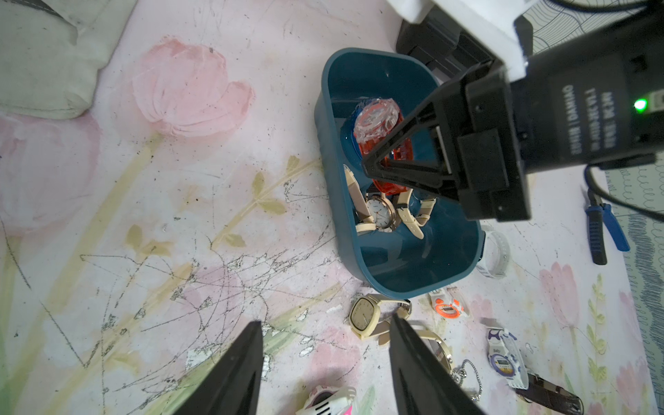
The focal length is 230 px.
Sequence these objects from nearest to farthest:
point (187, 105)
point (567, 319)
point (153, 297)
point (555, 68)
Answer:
point (555, 68) → point (153, 297) → point (187, 105) → point (567, 319)

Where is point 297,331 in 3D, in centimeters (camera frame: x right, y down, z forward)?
(-2.9, 12.1, 23.4)

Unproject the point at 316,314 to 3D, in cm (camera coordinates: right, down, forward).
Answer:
(-1.1, 11.0, 24.4)

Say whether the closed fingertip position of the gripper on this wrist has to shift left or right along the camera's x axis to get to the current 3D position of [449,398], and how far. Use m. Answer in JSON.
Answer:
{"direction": "right", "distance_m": 0.031}

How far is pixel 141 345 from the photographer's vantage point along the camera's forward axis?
0.188m

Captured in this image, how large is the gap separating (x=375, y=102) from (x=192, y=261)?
0.688 feet

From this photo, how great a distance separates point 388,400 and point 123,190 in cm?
33.0

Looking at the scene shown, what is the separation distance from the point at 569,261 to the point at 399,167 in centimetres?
47.5

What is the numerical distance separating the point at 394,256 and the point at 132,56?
34.2 cm

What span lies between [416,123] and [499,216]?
0.067 meters

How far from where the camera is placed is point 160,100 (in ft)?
0.753

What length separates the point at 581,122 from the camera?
3.89 inches

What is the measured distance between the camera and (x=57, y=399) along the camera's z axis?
6.52 inches

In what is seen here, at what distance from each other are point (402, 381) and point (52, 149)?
0.295m

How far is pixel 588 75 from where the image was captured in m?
0.095

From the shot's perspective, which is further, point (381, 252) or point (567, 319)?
point (567, 319)

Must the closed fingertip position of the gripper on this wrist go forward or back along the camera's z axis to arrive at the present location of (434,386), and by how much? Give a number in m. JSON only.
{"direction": "back", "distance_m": 0.033}

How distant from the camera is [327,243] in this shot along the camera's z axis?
0.264m

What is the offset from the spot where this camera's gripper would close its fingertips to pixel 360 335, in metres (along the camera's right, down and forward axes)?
(0.033, 0.075, 0.139)

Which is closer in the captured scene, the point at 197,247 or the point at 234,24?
the point at 197,247

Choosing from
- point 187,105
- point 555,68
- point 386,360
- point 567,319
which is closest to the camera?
point 555,68

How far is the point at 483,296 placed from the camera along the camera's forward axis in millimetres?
333

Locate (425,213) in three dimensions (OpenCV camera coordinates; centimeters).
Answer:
(12.6, 1.4, 30.0)

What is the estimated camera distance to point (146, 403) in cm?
18.2

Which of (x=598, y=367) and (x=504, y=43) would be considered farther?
(x=598, y=367)

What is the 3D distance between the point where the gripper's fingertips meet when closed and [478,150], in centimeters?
10.0

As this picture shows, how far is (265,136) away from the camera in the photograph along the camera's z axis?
0.262 metres
